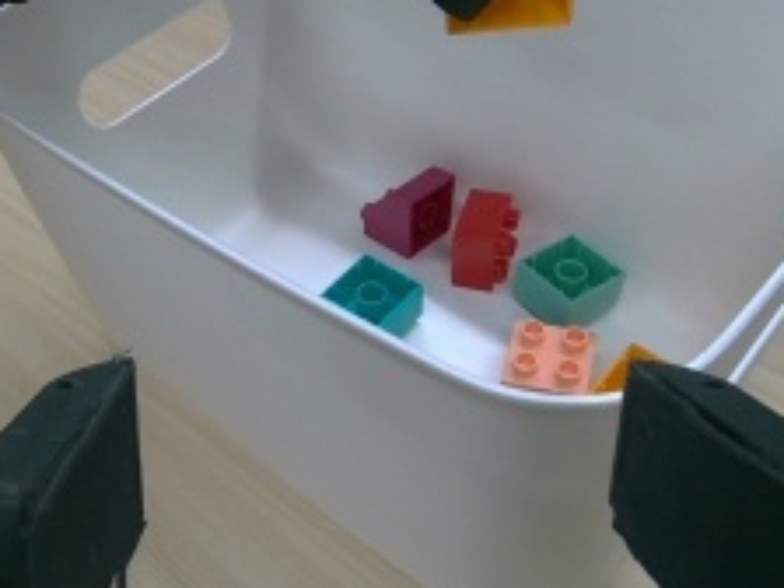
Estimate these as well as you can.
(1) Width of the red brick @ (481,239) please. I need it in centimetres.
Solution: about 2.7 cm
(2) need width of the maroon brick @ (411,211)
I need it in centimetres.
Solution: about 4.2 cm
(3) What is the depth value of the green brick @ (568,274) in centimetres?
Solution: about 32.3 cm
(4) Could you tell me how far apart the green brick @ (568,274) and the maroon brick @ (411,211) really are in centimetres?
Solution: about 7.3 cm
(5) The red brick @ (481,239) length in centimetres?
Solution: about 4.4 cm
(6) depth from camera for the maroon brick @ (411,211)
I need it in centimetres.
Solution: about 33.8 cm
